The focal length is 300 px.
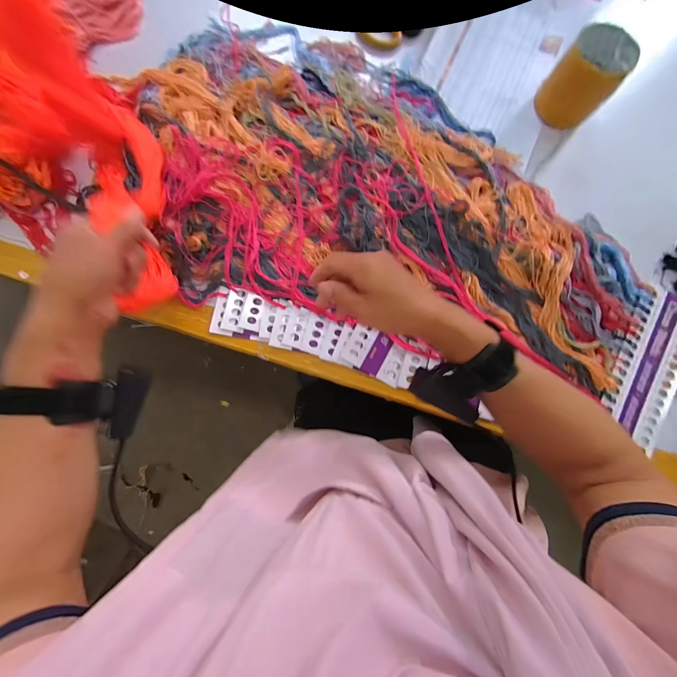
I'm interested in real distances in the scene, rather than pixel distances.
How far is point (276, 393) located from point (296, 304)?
76.8cm

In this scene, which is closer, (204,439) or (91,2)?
(91,2)

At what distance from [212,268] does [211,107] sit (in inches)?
8.78

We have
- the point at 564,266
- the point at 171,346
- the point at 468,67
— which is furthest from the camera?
the point at 171,346

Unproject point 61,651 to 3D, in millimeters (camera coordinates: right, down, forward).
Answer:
(-161, 181, 172)

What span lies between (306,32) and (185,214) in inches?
14.34

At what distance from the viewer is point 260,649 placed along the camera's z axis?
16.0 cm

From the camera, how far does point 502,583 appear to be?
0.14 m

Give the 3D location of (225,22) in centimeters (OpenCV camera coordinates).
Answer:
(-18.3, -51.3, 48.0)

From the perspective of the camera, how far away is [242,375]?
3.573 feet

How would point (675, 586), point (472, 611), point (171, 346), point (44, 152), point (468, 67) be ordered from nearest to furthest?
point (472, 611), point (675, 586), point (44, 152), point (468, 67), point (171, 346)

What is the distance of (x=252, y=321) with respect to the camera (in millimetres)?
397

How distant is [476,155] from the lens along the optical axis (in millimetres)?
411

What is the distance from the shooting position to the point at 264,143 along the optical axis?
1.291ft

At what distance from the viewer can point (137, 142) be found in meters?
0.40

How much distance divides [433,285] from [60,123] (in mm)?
579

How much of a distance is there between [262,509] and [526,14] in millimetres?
825

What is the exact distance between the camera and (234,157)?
386mm

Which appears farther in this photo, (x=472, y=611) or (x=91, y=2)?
(x=91, y=2)

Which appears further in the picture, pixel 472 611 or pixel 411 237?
pixel 411 237

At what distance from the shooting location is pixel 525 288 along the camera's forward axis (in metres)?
0.39

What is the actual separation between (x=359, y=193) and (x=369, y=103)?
0.17 metres

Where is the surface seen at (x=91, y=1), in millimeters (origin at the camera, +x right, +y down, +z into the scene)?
(-380, -519, 456)
